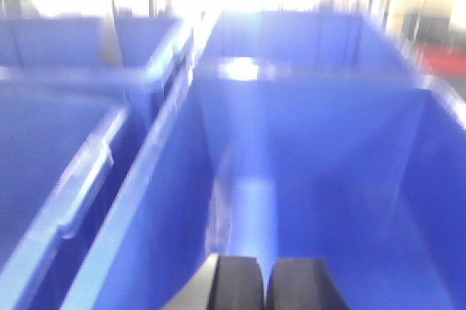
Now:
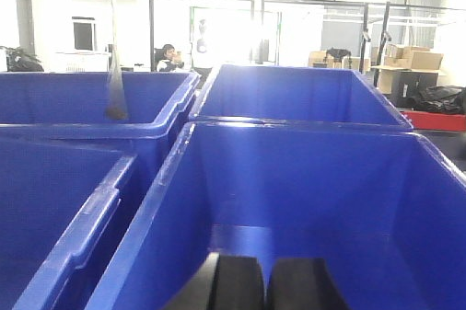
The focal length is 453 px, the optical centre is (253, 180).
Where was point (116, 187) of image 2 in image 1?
[106, 143]
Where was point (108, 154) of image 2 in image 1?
[98, 103]
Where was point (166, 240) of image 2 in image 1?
[162, 203]
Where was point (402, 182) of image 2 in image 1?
[414, 136]
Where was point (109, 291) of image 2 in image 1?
[98, 266]
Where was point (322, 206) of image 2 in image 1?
[328, 161]
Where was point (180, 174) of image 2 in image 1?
[176, 130]
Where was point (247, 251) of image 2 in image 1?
[249, 210]
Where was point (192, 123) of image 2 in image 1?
[191, 74]
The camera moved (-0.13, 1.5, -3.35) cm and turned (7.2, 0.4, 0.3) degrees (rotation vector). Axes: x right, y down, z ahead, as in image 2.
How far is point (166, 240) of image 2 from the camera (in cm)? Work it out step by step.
Same point in image 1: (162, 203)
Lens distortion: small
Without the rotation = (162, 203) rotated by (-7.2, -0.4, -0.3) degrees = (158, 261)
Disparity in y = 261 − 240 = 21 px
Pixels from centre = 261 − 180 = 81 px
Depth = (focal length × move down − pixels from centre × move ahead) ÷ disparity = (453 × 1.5 − 81 × (-3.35)) ÷ 21 = (679.5 − (-271.35)) ÷ 21 = 950.85 ÷ 21 = 45.3 cm
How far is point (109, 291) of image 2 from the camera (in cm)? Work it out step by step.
Same point in image 1: (98, 266)
Lens distortion: small
Without the rotation = (98, 266) rotated by (-7.2, -0.4, -0.3) degrees = (90, 328)
Disparity in y = 328 − 291 = 37 px
Pixels from centre = 328 − 180 = 148 px
Depth = (focal length × move down − pixels from centre × move ahead) ÷ disparity = (453 × 1.5 − 148 × (-3.35)) ÷ 37 = (679.5 − (-495.8)) ÷ 37 = 1175.3 ÷ 37 = 31.8 cm
